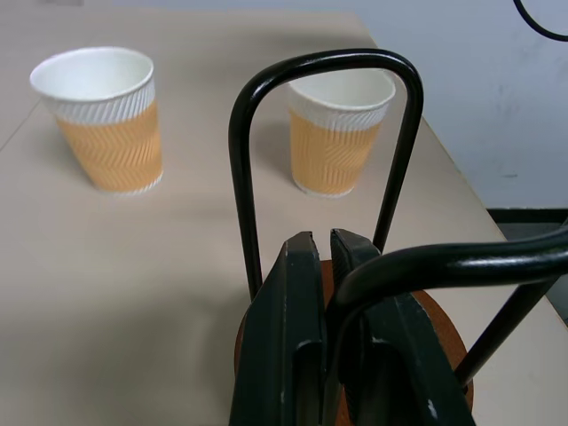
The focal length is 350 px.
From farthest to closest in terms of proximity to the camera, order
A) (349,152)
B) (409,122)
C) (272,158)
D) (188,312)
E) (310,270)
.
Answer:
(272,158), (349,152), (188,312), (409,122), (310,270)

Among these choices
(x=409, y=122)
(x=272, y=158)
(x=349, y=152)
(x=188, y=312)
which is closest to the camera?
(x=409, y=122)

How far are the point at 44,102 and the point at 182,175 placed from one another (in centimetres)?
10.5

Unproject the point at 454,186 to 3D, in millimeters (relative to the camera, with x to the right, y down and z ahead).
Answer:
(147, -23, 300)

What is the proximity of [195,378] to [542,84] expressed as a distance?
1.080 metres

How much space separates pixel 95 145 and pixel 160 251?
3.25 inches

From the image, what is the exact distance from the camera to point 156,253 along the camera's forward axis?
0.232 m

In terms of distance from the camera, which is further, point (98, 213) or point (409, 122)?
point (98, 213)

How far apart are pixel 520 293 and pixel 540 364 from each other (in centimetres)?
16.1

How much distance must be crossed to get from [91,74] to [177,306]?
0.176 meters

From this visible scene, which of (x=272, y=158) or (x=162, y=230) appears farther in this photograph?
(x=272, y=158)

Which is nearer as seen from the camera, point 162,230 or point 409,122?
point 409,122

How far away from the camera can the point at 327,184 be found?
0.893 ft

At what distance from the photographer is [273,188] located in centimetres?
28.5

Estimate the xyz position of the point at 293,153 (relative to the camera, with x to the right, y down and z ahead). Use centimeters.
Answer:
(0.7, -4.6, 27.0)

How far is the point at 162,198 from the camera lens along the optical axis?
0.876ft

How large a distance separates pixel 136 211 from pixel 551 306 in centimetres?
29.1

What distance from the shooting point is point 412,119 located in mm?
116

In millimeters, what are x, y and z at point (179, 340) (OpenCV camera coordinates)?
(-58, 71, 193)

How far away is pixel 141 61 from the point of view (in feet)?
0.786

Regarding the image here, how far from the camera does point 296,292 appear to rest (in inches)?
2.65

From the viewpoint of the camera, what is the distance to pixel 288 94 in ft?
0.788

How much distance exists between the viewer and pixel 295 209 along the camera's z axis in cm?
27.2
